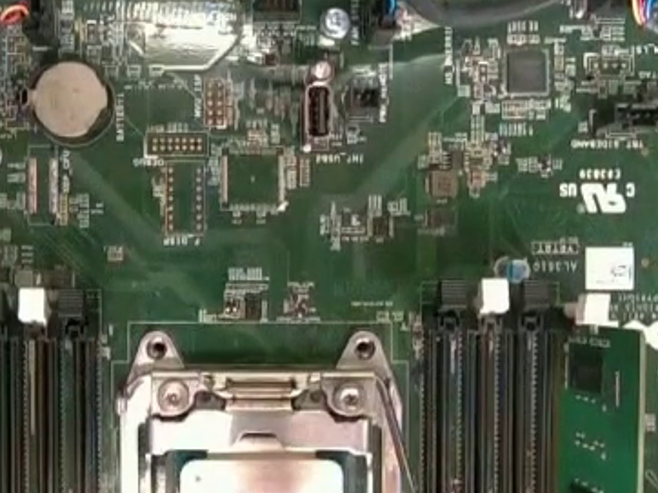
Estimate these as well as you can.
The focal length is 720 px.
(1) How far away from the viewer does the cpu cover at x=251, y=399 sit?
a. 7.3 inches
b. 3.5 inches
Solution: a.
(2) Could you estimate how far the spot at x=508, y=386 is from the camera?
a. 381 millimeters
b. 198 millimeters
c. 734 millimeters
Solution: b.
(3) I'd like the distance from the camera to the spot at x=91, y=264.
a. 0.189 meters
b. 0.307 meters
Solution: a.
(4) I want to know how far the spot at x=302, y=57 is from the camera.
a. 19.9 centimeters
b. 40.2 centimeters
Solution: a.
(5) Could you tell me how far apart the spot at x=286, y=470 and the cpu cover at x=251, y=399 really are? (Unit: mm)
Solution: 20 millimeters
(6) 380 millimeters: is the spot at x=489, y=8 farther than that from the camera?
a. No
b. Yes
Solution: a.
